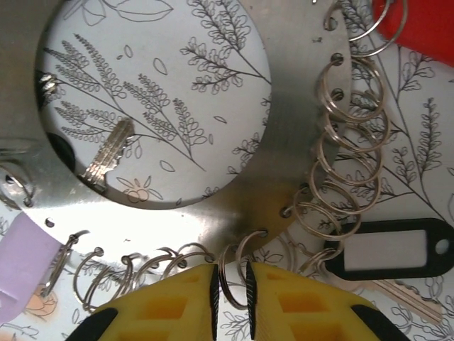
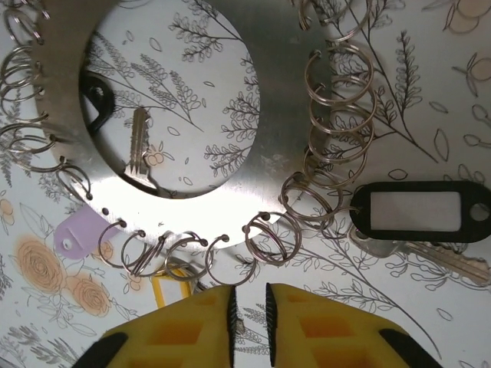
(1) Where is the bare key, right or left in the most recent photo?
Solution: left
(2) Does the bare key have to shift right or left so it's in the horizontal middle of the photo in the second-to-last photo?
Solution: right
